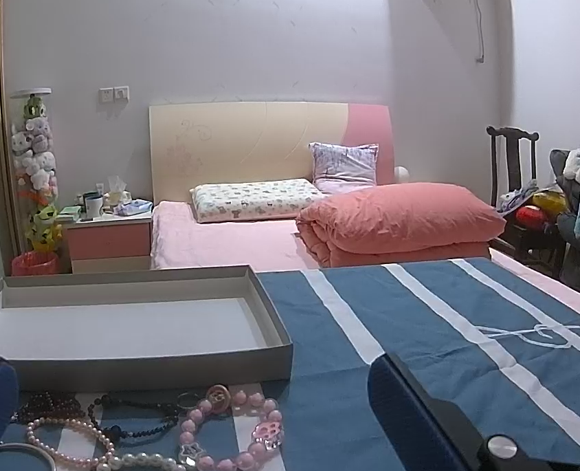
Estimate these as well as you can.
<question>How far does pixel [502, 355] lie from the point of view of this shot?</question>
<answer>0.39 m</answer>
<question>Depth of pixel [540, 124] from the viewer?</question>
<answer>2.58 m</answer>
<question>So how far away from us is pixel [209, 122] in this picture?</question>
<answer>2.29 m</answer>
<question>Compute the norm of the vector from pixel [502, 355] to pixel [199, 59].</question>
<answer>2.29 m</answer>
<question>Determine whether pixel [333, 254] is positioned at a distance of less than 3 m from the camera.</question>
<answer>yes</answer>
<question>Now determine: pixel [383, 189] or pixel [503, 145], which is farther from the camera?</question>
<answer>pixel [503, 145]</answer>
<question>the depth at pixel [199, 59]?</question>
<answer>2.25 m</answer>
